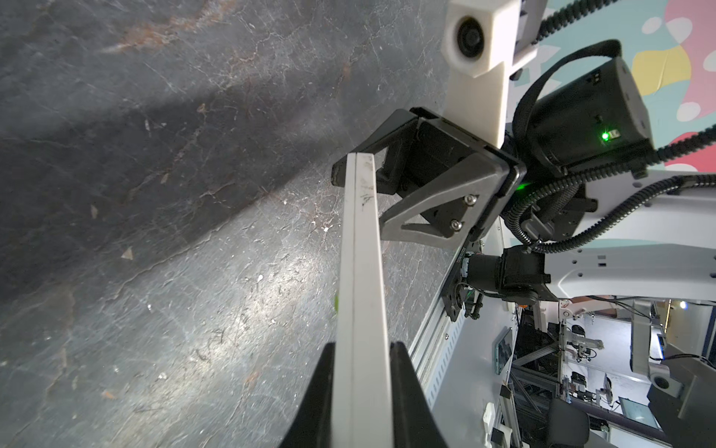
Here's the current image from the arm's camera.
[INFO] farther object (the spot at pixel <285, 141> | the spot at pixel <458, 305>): spot at pixel <458, 305>
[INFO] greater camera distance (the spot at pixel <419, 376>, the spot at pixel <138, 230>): spot at pixel <419, 376>
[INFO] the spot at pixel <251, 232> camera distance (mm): 181
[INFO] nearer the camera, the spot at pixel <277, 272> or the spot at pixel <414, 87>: spot at pixel <277, 272>
